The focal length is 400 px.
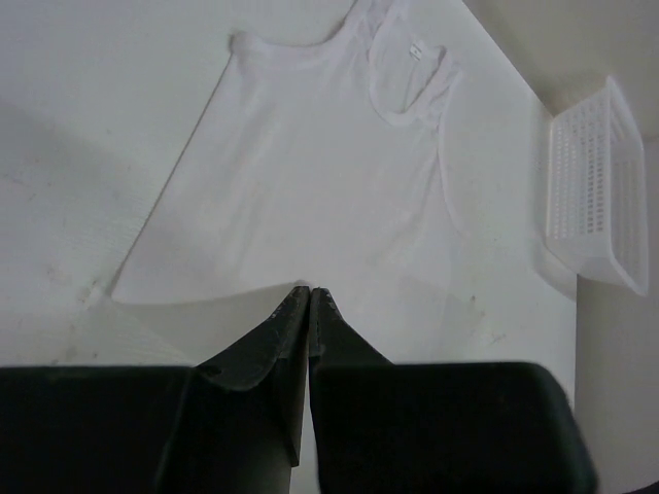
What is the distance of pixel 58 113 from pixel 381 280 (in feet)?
0.990

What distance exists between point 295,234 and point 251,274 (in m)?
0.055

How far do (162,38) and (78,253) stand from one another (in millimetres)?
164

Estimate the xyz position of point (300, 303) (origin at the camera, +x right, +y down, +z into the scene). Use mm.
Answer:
(-7, 16, 130)

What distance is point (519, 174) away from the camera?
647 mm

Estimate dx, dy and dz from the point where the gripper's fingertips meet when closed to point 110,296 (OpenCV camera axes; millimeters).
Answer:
(-128, 11, 102)

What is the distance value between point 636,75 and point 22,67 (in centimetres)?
87.5

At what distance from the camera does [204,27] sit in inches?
12.10

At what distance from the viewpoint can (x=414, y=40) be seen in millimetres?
486

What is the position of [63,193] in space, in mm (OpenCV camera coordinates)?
(-156, -35, 239)

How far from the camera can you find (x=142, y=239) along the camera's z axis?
0.266 m

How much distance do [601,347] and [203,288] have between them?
2.615ft

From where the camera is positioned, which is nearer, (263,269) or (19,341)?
(19,341)

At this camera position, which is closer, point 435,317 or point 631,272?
point 435,317

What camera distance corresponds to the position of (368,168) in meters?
0.414

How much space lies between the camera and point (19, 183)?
0.741 ft

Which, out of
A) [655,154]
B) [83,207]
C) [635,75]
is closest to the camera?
[83,207]

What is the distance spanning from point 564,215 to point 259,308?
59.1 cm

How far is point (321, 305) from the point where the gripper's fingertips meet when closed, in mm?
23

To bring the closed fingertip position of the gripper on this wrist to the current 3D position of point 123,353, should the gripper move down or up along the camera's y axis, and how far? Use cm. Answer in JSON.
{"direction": "down", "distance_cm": 4.8}

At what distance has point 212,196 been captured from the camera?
301 mm

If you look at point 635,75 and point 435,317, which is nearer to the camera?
point 435,317

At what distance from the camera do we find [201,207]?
0.966 ft

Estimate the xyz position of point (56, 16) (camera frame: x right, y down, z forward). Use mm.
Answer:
(-163, -145, 244)

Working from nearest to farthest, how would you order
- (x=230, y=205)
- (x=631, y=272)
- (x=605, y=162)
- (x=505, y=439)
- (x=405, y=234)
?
(x=505, y=439), (x=230, y=205), (x=405, y=234), (x=605, y=162), (x=631, y=272)

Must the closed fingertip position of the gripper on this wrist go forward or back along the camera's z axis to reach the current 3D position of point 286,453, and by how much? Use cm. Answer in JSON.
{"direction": "back", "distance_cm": 7.6}

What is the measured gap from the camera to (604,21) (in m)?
0.608
